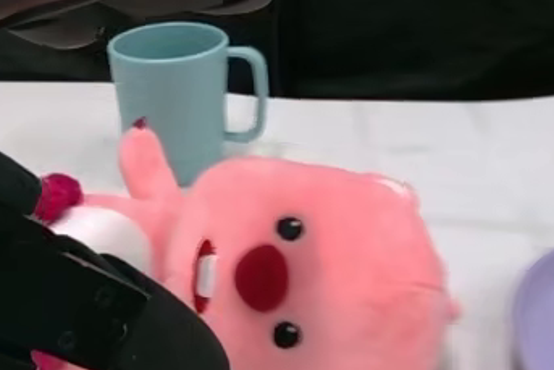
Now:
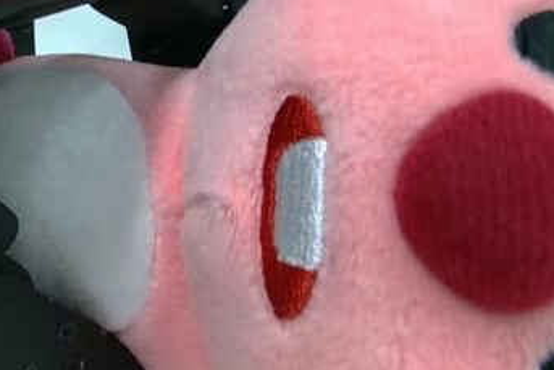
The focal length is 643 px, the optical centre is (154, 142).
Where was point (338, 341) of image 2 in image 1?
[237, 356]
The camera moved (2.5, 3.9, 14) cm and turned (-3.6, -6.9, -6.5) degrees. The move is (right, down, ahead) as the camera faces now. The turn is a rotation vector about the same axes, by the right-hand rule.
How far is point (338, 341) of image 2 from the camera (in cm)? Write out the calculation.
Same point in image 1: (237, 356)
Lens distortion: small
With the camera's turn undone = (237, 356) rotated by (3.6, 6.9, 6.5) degrees = (292, 328)
Disparity in x = 292 − 338 = -46 px
Pixels from centre = 292 − 154 = 138 px
Depth = (focal length × move right − pixels from centre × move ahead) / disparity = (643 × 2.5 − 138 × 14) / (-46) = (1607.5 − 1932) / (-46) = -324.5 / (-46) = 7.1 cm
